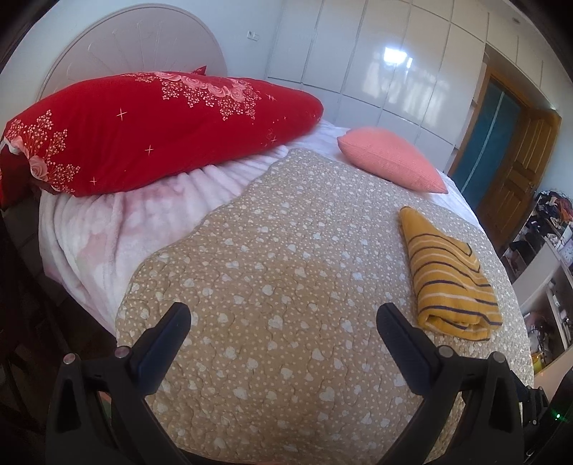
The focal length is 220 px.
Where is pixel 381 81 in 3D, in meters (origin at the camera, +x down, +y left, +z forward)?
(-1.486, -0.920, 1.521)

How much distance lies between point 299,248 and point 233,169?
28.9 centimetres

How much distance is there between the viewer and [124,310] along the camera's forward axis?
20.6 cm

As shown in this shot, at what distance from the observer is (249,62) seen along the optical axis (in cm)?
155.8

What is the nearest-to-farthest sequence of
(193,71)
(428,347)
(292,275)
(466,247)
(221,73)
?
1. (428,347)
2. (292,275)
3. (466,247)
4. (193,71)
5. (221,73)

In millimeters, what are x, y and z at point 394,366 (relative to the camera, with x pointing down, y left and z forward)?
(157, -137, 214)

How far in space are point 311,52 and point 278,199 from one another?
2133 mm

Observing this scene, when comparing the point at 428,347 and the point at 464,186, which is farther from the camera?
the point at 464,186

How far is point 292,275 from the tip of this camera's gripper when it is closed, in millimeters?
171

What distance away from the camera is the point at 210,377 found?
19.7 cm

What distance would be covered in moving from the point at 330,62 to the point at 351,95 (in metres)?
0.406

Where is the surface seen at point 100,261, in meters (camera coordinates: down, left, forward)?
(0.031, 0.265, 0.236)

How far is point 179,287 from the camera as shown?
0.783 ft

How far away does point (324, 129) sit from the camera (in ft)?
3.697

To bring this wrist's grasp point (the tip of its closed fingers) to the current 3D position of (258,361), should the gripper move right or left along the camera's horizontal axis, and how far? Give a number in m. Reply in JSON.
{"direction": "left", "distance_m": 0.026}

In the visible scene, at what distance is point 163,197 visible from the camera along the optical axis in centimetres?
37.8

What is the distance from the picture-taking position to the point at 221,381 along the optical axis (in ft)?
0.635

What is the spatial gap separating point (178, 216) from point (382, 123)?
83.16 inches

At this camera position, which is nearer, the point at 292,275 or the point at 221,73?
the point at 292,275

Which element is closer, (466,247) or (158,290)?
(158,290)

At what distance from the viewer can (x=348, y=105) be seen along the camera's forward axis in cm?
179.1

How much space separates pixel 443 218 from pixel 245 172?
62.5cm

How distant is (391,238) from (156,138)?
1.675 feet

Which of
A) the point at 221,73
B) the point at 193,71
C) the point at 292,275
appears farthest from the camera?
the point at 221,73

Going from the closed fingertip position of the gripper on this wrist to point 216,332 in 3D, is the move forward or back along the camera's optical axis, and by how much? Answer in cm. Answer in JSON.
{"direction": "forward", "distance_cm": 8.3}

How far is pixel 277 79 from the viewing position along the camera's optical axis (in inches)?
74.17

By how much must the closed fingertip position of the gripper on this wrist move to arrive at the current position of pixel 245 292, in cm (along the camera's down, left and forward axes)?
(2.9, 4.6, 12.4)
